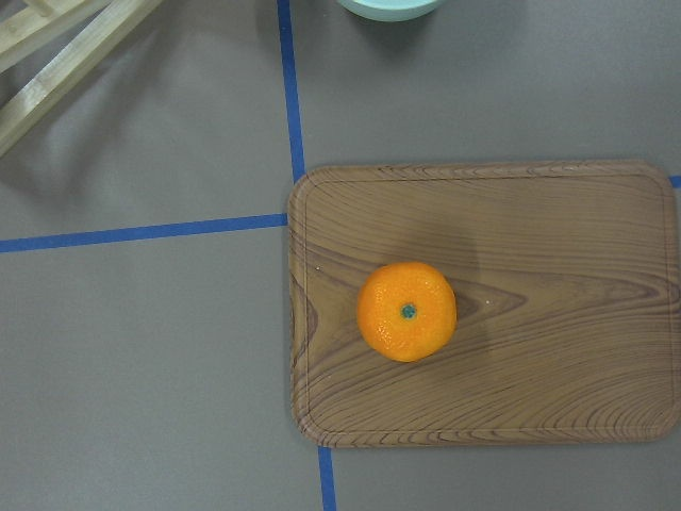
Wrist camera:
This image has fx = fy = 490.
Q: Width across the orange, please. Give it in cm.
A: around 6.7 cm
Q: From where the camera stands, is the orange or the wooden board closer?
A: the orange
